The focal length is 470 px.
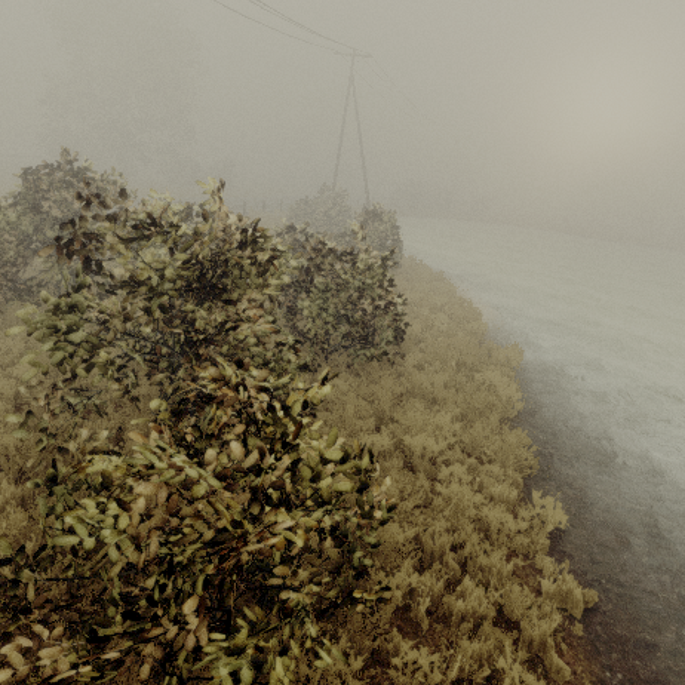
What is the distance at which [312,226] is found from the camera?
27.9 meters

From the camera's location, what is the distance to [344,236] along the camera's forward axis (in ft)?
59.5

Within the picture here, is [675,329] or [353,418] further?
[675,329]

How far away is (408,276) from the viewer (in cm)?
1914

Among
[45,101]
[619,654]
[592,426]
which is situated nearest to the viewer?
[619,654]

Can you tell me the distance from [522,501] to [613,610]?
165 centimetres

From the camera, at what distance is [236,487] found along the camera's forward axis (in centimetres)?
291

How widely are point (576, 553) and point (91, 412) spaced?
7.47m

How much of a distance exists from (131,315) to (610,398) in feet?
34.3

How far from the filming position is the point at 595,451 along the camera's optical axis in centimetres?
861

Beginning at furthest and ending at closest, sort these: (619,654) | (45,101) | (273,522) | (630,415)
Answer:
(45,101), (630,415), (619,654), (273,522)

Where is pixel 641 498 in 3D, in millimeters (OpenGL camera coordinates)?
(4656, -2398, -7442)

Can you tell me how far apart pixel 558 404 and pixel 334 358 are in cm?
497

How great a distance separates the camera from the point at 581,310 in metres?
19.4

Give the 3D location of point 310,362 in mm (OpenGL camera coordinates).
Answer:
(-630, -369, -9811)

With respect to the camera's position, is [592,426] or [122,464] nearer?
[122,464]

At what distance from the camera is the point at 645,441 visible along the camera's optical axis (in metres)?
9.24

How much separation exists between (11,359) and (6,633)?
6179 millimetres

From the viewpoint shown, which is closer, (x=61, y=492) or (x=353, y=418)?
(x=61, y=492)
